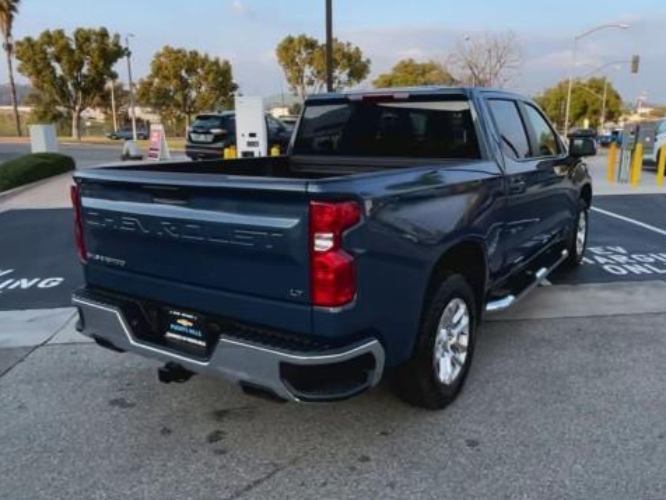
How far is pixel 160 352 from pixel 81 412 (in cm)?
94

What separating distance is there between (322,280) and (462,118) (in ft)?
6.67

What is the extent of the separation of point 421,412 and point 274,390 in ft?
3.98

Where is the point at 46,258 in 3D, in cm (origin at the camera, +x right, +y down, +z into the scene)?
(-353, 10, 722)

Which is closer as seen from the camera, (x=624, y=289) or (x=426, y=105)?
(x=426, y=105)

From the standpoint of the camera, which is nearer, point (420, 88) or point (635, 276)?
point (420, 88)

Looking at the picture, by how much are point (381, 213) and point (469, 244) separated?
1.07 m

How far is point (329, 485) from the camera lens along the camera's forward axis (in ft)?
9.11

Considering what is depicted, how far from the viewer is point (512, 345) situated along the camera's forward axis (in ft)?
14.8

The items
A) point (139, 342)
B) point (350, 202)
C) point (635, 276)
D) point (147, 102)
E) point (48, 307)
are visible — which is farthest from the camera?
point (147, 102)

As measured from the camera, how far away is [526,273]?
4863mm

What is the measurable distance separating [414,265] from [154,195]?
1.33 metres

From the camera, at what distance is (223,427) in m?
3.31

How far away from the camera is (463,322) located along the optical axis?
141 inches

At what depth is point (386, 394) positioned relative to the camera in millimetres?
3668

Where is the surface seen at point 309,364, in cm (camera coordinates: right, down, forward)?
(-10, 48, 248)

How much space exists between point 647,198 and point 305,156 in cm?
991

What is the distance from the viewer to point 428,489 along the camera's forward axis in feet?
8.99

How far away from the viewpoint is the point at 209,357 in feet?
9.14

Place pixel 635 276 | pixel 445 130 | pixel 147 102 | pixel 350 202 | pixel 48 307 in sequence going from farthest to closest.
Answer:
pixel 147 102
pixel 635 276
pixel 48 307
pixel 445 130
pixel 350 202

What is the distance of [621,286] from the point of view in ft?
19.8

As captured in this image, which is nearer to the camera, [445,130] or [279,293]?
[279,293]

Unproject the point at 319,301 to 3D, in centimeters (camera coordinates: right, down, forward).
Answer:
(-6, 22, 252)
